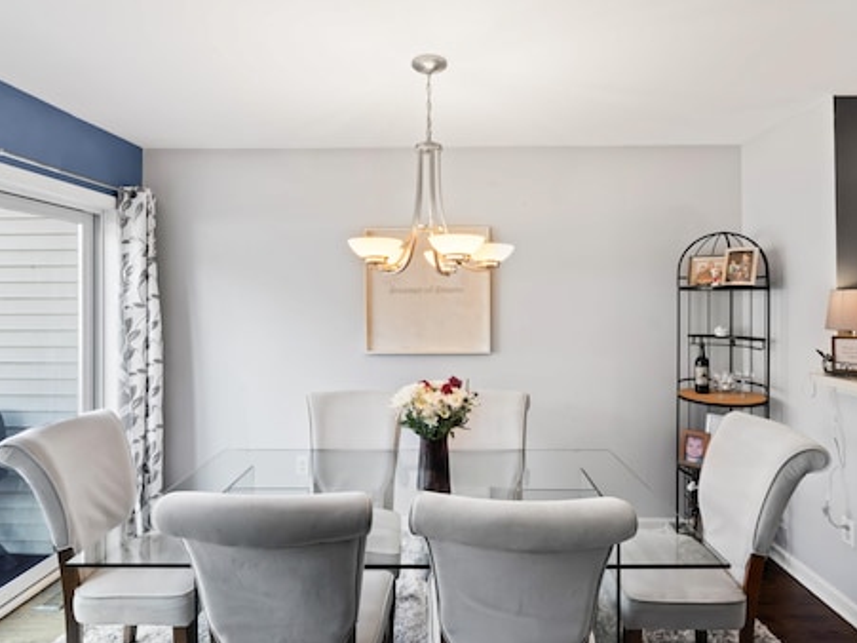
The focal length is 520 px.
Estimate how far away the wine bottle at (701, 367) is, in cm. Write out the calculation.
Endpoints: (702, 341), (702, 393)
Real size ≈ 30.8 cm
Apparent size = 393 - 341 = 52 px
Distance = focal length * real size / apparent size = 520 * 30.8 / 52 = 308.0 cm
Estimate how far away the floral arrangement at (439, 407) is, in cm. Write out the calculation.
Endpoints: (392, 405), (476, 405)
Real size ≈ 31.7 cm
Apparent size = 476 - 392 = 84 px
Distance = focal length * real size / apparent size = 520 * 31.7 / 84 = 196.2 cm
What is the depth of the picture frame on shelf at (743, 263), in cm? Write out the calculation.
Endpoints: (742, 247), (742, 285)
Real size ≈ 21.6 cm
Apparent size = 285 - 247 = 38 px
Distance = focal length * real size / apparent size = 520 * 21.6 / 38 = 295.6 cm
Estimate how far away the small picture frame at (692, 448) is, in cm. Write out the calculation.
Endpoints: (694, 429), (694, 467)
Real size ≈ 22.9 cm
Apparent size = 467 - 429 = 38 px
Distance = focal length * real size / apparent size = 520 * 22.9 / 38 = 313.4 cm
